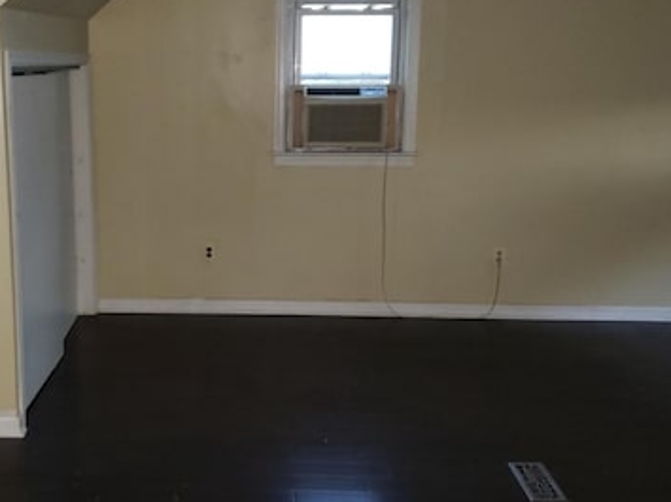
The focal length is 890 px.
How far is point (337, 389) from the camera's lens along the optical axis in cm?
432

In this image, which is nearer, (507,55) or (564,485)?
(564,485)

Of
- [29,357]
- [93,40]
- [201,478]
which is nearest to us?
[201,478]

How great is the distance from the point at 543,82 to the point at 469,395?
205 cm

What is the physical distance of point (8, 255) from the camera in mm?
3492

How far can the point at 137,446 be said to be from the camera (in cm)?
356

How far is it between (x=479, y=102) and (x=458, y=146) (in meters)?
0.28

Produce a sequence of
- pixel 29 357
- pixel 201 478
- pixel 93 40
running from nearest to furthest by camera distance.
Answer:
pixel 201 478 → pixel 29 357 → pixel 93 40

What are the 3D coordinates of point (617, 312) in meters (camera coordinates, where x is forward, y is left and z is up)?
(5.68, -1.70, -0.38)

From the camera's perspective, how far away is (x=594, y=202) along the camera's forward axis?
5.54 m

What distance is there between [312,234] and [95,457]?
2.41 metres

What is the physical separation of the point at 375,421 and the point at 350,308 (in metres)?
1.70

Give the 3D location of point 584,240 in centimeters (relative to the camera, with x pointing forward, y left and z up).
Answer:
(559, -149, 6)

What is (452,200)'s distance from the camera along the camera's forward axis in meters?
5.49

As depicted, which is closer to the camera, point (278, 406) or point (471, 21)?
point (278, 406)

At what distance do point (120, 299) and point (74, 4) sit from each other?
1899 mm

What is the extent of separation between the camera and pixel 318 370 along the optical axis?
4.58 metres

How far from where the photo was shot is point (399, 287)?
5.59 m

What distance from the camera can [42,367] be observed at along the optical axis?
4.22 meters

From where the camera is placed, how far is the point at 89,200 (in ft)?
17.3

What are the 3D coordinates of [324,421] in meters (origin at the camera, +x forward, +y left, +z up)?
(3.92, 0.05, -0.75)

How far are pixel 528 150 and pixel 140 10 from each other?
2431 mm

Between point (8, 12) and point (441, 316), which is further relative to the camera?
point (441, 316)
